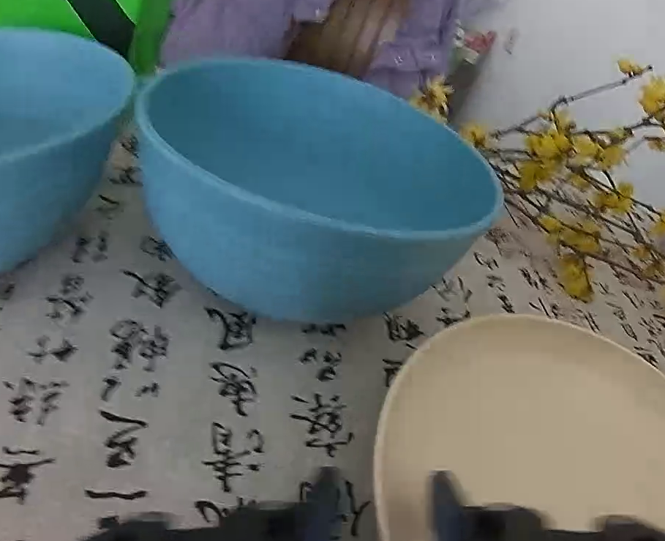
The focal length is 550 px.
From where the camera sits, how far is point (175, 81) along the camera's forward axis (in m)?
0.21

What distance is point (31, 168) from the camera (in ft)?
0.48

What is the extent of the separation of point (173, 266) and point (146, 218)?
3.7 centimetres

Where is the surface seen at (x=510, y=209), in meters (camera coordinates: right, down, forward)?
(0.128, -0.047, 0.385)

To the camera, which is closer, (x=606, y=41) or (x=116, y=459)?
(x=116, y=459)

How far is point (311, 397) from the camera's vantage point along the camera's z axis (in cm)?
19.5

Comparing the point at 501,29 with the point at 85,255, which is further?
the point at 501,29

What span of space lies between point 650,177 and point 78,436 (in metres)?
1.09

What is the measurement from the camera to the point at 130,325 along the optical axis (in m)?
0.20

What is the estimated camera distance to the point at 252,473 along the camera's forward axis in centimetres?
16.3

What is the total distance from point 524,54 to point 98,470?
1.69 m

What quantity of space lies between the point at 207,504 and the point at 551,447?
13.6cm

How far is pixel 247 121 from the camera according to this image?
253 millimetres

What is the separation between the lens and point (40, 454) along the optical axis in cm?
14.4

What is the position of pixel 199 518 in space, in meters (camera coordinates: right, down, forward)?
(-0.040, 0.071, 0.145)

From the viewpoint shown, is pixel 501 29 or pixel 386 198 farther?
pixel 501 29

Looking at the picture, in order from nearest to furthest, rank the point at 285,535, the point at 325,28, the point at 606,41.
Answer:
the point at 285,535 < the point at 325,28 < the point at 606,41

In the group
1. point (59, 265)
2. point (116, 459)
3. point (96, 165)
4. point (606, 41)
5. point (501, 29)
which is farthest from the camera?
point (501, 29)

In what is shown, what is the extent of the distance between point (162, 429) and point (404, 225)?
148 millimetres

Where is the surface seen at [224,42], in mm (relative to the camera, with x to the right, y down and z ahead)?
(-182, -378, 836)

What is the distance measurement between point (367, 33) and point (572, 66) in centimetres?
72.1

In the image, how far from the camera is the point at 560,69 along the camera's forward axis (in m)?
1.34

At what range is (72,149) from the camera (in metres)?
0.16
